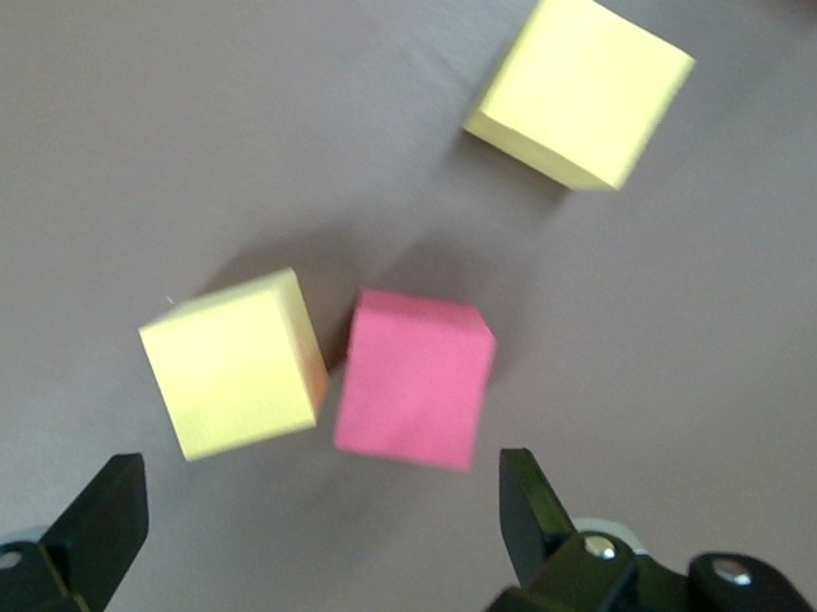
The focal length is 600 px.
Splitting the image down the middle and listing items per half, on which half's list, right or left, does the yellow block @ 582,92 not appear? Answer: Left.
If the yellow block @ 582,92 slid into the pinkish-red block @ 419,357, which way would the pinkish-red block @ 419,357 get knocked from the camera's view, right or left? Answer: Left.
